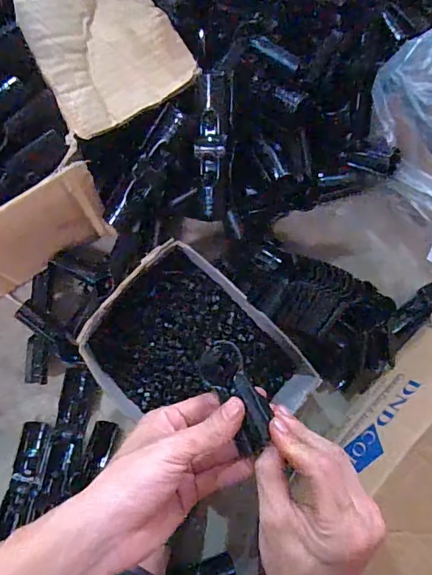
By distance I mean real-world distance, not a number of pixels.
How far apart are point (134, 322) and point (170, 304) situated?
42mm

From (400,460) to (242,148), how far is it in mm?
340

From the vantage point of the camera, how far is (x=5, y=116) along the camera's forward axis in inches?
14.42

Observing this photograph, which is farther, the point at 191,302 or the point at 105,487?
the point at 191,302

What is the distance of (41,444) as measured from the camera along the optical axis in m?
0.49

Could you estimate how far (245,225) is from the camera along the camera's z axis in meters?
0.50

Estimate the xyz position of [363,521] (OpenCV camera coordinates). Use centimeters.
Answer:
(9.2, 14.7, 28.1)

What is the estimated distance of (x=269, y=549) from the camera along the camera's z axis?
11.98 inches

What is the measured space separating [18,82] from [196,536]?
50.0 cm

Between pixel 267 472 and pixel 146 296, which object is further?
pixel 146 296

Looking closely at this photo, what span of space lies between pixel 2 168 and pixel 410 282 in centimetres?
46.4

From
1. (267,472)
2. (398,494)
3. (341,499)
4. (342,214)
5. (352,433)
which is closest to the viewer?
(341,499)

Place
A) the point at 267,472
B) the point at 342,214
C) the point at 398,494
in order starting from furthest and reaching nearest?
the point at 342,214 > the point at 398,494 > the point at 267,472

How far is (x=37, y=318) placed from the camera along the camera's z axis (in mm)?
479

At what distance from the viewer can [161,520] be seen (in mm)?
304

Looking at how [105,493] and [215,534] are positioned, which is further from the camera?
[215,534]

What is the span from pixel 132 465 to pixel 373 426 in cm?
26.9

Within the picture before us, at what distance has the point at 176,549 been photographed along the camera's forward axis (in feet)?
1.68

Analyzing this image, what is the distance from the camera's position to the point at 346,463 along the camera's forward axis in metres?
0.30

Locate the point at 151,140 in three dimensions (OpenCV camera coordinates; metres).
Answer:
(-0.061, -0.139, 0.423)

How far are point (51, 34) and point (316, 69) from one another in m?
0.26

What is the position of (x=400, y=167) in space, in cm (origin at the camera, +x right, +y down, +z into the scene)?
(20.2, -13.1, 48.9)

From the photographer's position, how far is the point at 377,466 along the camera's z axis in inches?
16.25
